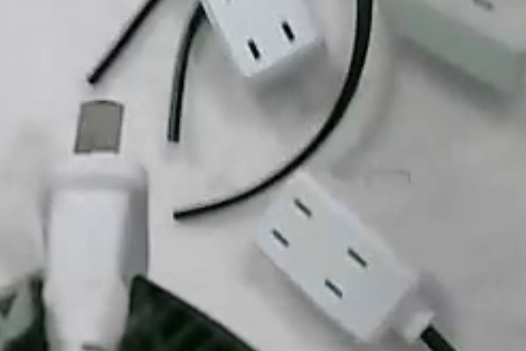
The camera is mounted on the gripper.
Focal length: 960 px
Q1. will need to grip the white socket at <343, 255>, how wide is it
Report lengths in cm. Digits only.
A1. 3.0

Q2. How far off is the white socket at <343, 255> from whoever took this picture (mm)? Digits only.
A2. 303

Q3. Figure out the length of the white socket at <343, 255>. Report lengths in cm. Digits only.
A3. 6.0

